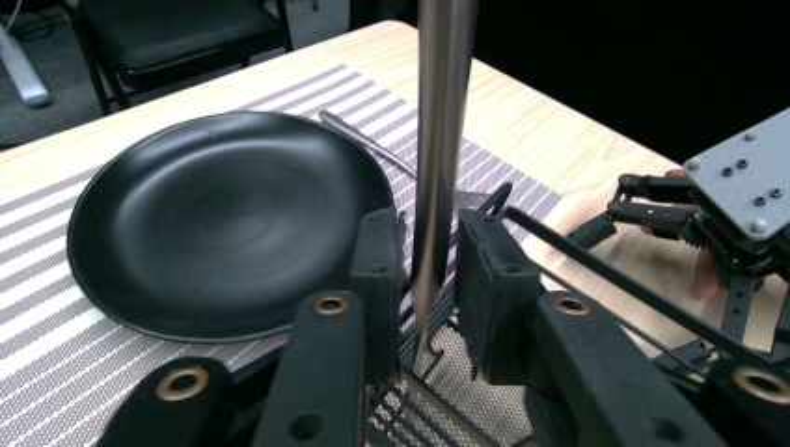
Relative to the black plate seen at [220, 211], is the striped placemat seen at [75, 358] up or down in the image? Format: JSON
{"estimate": "down"}
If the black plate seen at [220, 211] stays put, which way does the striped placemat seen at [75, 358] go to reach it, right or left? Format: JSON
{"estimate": "right"}
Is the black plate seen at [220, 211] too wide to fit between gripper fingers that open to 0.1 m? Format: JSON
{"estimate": true}
